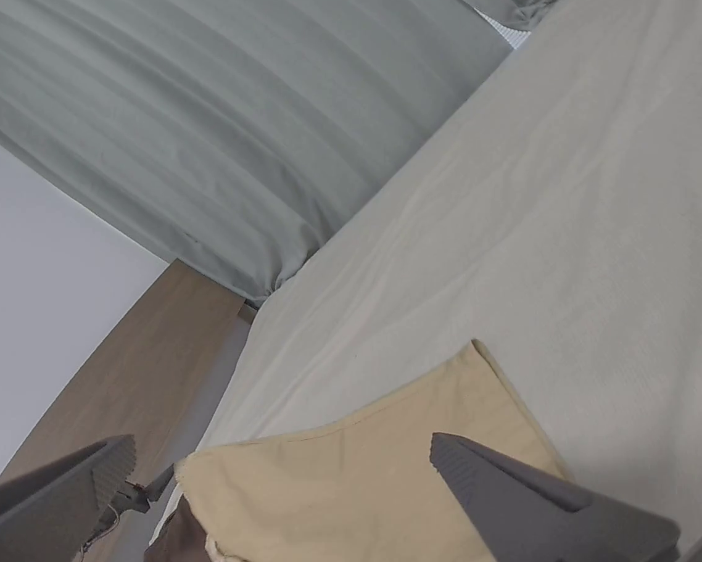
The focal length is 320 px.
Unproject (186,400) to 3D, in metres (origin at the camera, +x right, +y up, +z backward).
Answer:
(-0.581, -0.440, -1.014)

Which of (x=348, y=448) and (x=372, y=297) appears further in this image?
(x=372, y=297)

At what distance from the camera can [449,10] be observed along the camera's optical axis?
0.74 meters

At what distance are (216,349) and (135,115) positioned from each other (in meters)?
1.01

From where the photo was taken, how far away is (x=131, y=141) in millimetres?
1026

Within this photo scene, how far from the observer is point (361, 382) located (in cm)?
47.4

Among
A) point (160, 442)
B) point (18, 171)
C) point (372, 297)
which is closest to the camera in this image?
point (372, 297)

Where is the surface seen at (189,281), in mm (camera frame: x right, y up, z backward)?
(-724, -1, -1320)

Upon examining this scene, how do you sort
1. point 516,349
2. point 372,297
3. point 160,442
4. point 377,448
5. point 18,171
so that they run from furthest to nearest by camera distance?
1. point 18,171
2. point 160,442
3. point 372,297
4. point 377,448
5. point 516,349

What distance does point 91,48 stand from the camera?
0.77 m

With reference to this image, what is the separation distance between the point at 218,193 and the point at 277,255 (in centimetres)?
36.1

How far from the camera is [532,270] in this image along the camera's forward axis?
13.43 inches

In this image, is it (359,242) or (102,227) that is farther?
(102,227)

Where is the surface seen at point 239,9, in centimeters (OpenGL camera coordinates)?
(-30.0, 83.6, -74.9)

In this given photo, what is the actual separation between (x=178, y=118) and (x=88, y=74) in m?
0.47

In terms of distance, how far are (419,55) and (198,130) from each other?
2.574 ft

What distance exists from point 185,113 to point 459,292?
1087mm

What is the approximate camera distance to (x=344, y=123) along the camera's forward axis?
983 millimetres

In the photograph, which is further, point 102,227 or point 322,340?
point 102,227

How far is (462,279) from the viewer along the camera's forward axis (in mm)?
437

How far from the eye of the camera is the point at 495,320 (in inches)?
13.57

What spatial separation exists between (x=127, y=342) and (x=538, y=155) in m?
1.29

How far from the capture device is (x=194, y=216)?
4.065ft
